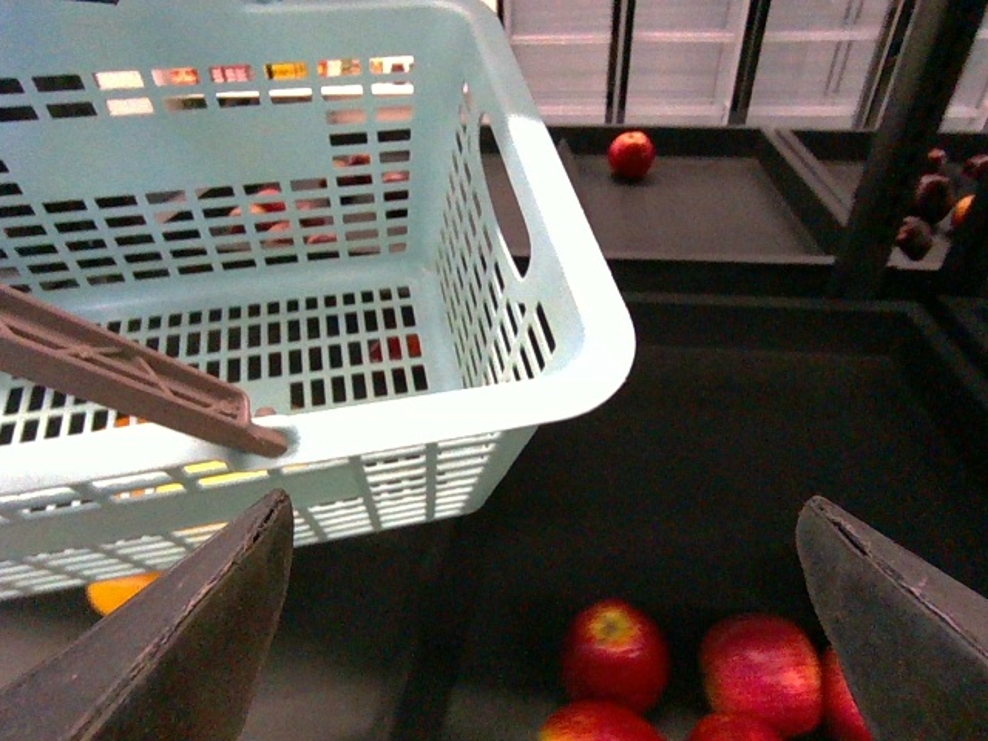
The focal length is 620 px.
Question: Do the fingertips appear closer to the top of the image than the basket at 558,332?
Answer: nope

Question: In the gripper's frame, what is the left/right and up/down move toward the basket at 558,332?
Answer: 1.6 cm to the right, 3.5 cm down

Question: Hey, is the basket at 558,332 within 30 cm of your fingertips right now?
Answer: yep

